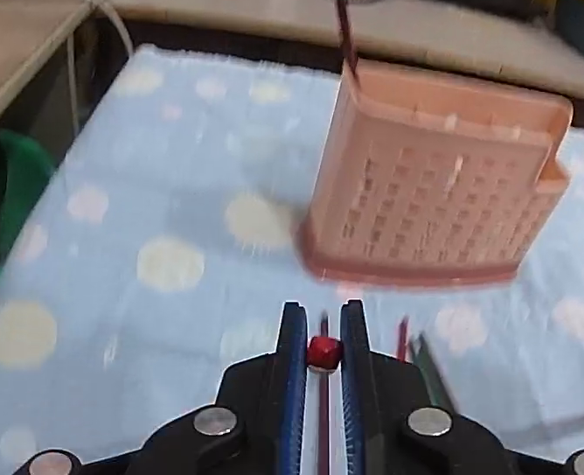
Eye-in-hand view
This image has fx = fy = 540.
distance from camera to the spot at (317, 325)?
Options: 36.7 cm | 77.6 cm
36.7 cm
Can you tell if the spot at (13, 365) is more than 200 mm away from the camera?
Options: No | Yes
Yes
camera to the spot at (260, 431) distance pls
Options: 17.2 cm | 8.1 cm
8.1 cm
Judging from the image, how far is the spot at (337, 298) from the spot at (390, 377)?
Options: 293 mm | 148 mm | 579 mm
293 mm
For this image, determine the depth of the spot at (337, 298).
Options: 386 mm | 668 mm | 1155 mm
386 mm
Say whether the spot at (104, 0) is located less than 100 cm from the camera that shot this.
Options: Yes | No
Yes
